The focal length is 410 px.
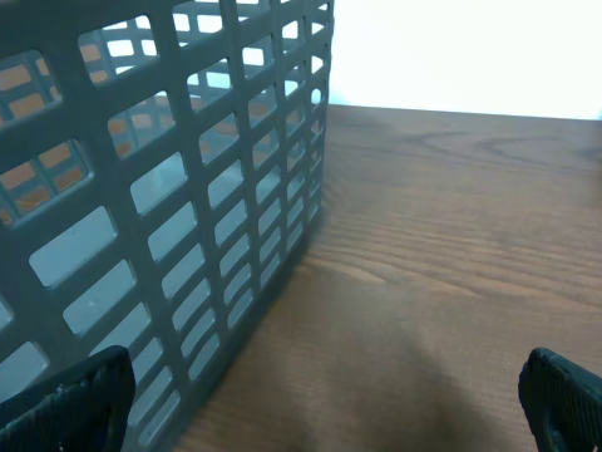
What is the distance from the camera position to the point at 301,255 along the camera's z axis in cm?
35.4

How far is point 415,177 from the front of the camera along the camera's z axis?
437mm

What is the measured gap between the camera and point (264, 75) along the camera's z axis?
0.19 metres

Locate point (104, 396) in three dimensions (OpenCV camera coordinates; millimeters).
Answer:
(-42, 37, 89)

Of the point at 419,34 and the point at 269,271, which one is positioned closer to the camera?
the point at 269,271

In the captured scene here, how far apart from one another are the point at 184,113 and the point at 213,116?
0.056 feet

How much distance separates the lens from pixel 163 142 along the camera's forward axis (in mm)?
143

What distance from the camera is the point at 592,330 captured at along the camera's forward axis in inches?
10.60

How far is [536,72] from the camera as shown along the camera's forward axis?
0.50 metres

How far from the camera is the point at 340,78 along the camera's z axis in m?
0.59

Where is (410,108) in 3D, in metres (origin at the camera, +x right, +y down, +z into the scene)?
(0.159, -0.170, 0.580)

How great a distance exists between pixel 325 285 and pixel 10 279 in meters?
0.24

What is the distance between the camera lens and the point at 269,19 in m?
0.18

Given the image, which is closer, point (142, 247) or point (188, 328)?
point (142, 247)

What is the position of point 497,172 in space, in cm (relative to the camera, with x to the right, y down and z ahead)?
(21.5, -5.8, 43.3)

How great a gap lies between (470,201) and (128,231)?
0.34 meters

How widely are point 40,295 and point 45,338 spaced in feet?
0.05

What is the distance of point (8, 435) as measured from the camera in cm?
6.5

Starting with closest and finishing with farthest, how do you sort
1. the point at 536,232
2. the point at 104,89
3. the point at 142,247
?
the point at 104,89 < the point at 142,247 < the point at 536,232

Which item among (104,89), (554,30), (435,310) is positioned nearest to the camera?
(104,89)

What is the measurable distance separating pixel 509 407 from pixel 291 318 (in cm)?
15.3

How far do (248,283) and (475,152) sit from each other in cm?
34.6

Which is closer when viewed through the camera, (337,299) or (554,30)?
(337,299)

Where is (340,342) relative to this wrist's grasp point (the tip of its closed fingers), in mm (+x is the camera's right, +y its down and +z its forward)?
(23, 47, 187)

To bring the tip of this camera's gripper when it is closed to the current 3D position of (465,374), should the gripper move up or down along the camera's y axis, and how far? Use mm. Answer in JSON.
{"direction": "down", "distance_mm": 61}

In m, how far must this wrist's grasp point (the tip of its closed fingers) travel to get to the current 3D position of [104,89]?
0.10

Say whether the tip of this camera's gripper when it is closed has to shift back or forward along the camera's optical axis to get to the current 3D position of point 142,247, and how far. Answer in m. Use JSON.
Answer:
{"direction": "forward", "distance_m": 0.054}
